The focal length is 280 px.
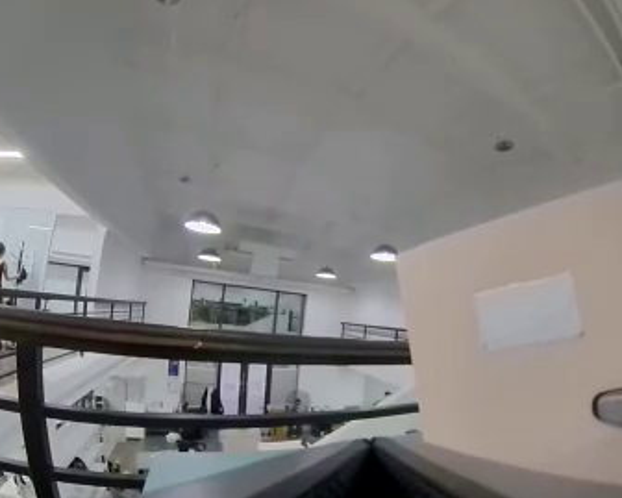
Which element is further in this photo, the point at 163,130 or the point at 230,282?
the point at 230,282

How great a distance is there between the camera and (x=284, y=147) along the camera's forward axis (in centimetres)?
405.0

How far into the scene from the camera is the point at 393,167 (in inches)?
163.23

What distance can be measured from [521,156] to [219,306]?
6831 mm

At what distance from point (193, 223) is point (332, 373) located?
4.628 m

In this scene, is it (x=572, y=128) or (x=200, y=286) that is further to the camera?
(x=200, y=286)

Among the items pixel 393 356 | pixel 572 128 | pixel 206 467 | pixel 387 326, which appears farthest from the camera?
pixel 387 326

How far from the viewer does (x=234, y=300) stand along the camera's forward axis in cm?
690.6

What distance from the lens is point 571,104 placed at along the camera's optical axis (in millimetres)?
2264

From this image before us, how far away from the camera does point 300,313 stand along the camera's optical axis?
22.797 ft

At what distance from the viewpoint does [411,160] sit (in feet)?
12.895

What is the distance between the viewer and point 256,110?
343.5 centimetres

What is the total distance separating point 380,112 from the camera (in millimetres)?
3284

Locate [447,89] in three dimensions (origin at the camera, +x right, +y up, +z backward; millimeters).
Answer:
(1406, 1826, -2747)

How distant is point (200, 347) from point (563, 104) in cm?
398.1

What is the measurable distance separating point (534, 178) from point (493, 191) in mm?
697

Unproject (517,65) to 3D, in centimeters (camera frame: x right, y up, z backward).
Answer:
(191.5, 195.6, -216.4)

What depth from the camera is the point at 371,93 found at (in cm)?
306.8

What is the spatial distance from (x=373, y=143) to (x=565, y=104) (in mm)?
2449

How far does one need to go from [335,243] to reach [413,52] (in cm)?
453.5

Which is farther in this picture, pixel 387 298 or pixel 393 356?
pixel 387 298

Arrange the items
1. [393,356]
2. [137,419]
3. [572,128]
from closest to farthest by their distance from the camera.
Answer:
[137,419]
[393,356]
[572,128]

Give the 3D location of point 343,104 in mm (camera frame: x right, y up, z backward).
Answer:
(342, 1755, -3293)
